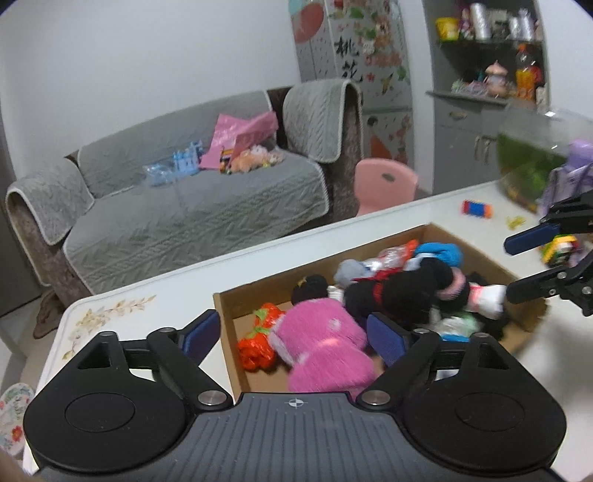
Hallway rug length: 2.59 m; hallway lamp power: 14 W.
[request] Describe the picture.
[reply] A robot gripper reaches toward a cardboard box of soft, colorful items on a white table, with a grey sofa, a small pink chair and shelves behind it.
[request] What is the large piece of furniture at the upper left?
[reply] It is a sofa with grey quilted covers.
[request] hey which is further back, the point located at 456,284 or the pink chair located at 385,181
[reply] the pink chair
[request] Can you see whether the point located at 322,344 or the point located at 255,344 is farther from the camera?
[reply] the point located at 255,344
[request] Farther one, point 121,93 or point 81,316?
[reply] point 121,93
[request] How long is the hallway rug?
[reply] 2.59 m
